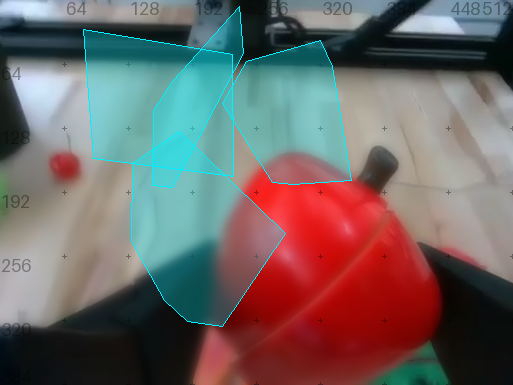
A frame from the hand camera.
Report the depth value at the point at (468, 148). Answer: Around 37.5 centimeters
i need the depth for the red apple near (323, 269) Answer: Around 6.7 centimeters
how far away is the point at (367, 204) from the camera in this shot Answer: Around 7.4 centimeters
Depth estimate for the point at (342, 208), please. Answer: Around 7.2 centimeters
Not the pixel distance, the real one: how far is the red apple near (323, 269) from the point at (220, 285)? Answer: Around 2.6 centimeters
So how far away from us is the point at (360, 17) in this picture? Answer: Around 57.2 centimeters
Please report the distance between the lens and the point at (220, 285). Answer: Around 8.1 centimeters
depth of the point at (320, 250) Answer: Around 6.8 centimeters
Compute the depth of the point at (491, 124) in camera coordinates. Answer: Around 40.2 centimeters
